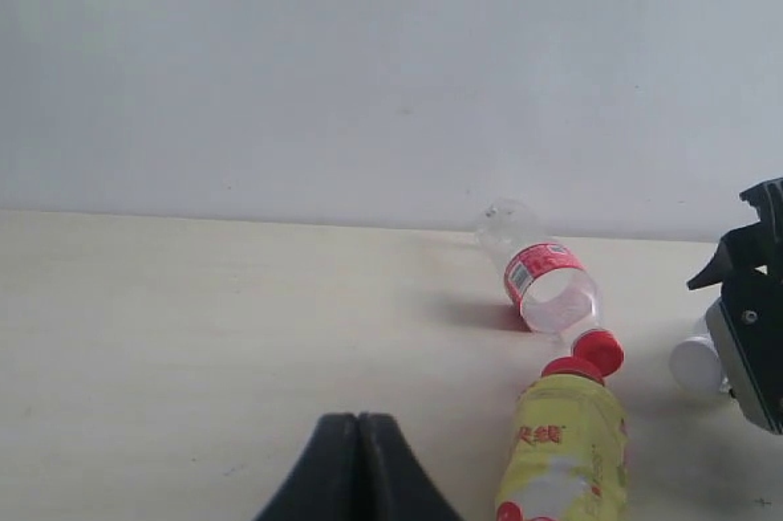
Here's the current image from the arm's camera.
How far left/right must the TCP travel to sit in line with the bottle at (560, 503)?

93 millimetres right

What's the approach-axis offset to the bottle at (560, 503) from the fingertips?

approx. 148 millimetres

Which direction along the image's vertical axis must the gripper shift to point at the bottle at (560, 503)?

down

